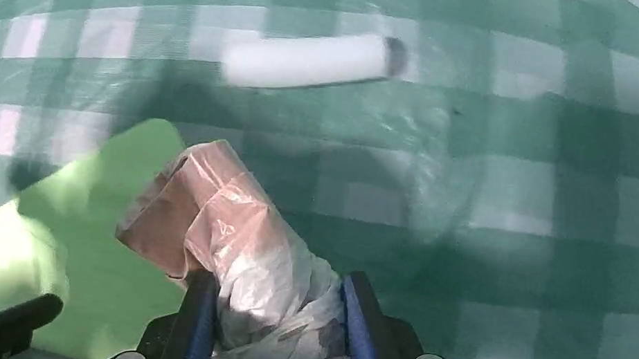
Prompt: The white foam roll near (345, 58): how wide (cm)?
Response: 2.0 cm

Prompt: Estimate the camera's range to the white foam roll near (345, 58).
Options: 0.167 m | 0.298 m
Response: 0.167 m

